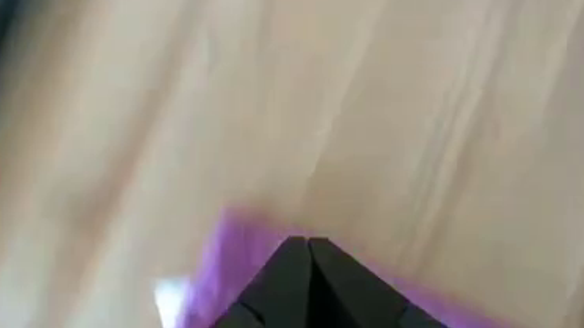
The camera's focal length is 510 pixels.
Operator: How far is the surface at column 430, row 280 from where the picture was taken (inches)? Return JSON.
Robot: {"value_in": 9.9}
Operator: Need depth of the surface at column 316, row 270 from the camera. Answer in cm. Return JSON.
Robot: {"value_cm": 8.7}
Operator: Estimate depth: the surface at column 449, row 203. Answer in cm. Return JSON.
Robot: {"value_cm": 25.6}
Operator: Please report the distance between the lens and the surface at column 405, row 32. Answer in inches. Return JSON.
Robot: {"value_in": 10.5}
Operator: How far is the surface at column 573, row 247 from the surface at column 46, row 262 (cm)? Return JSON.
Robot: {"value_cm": 27.3}
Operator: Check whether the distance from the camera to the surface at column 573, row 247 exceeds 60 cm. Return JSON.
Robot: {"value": false}
